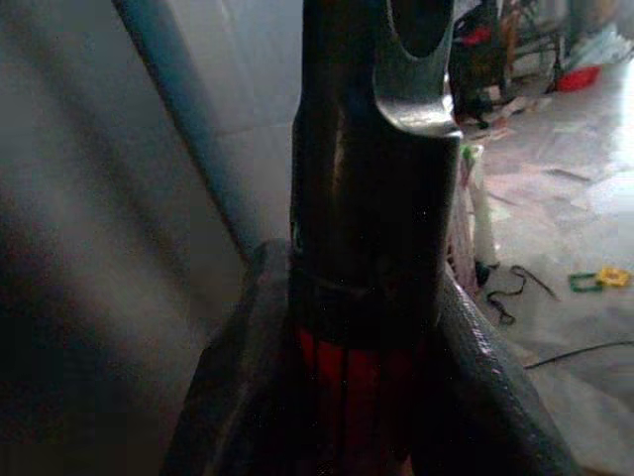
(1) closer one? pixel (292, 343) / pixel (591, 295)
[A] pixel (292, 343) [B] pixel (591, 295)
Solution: A
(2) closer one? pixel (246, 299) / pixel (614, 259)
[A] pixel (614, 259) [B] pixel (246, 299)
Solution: B
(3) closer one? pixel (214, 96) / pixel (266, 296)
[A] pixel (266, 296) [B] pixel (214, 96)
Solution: A
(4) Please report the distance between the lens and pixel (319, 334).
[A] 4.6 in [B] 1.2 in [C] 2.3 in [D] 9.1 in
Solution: C
